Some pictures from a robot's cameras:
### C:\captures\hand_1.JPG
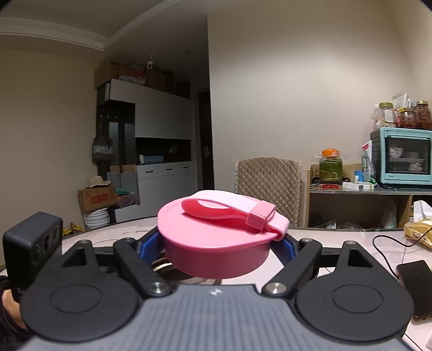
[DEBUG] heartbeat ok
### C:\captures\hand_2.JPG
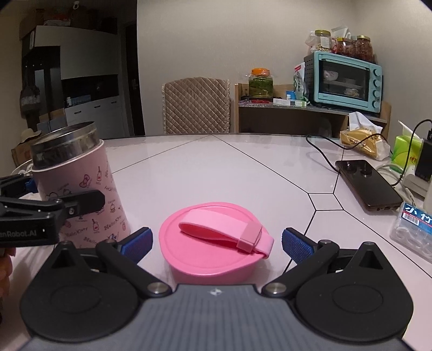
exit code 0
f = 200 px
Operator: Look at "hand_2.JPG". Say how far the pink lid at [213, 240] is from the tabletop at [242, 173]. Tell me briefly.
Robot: About 20 centimetres apart.
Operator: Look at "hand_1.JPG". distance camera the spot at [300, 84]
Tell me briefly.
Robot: About 117 centimetres from the camera.
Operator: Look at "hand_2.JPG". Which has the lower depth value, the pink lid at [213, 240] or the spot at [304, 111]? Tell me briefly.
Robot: The pink lid at [213, 240], it seems.
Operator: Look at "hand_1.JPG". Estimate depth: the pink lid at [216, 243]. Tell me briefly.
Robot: Depth: 11 centimetres.
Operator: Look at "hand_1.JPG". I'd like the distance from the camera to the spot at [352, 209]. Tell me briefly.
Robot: Around 101 centimetres.
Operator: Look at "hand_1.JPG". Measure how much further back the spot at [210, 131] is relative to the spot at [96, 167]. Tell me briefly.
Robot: By about 107 centimetres.
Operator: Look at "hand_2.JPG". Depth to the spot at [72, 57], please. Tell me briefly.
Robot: The depth is 158 centimetres.
